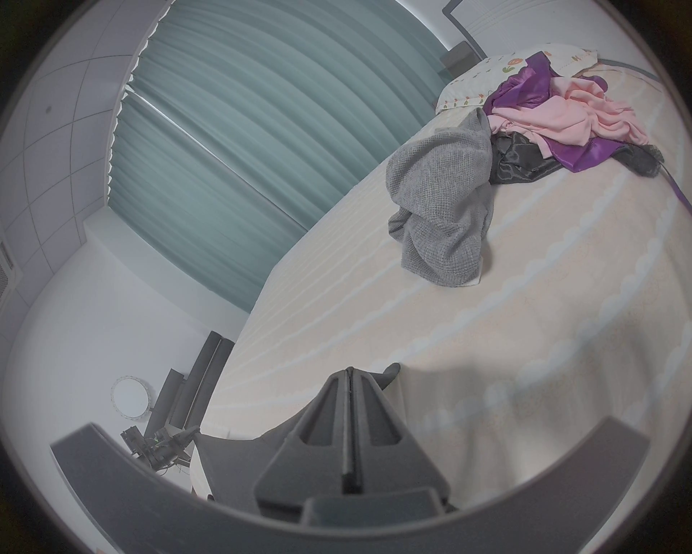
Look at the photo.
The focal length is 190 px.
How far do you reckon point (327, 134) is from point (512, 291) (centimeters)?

137.6 cm

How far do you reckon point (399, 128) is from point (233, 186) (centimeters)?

132.3 cm

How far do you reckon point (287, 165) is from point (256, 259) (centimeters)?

94.3 cm

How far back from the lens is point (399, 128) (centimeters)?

104.6 cm

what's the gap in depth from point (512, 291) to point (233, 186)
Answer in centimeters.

112.7 cm

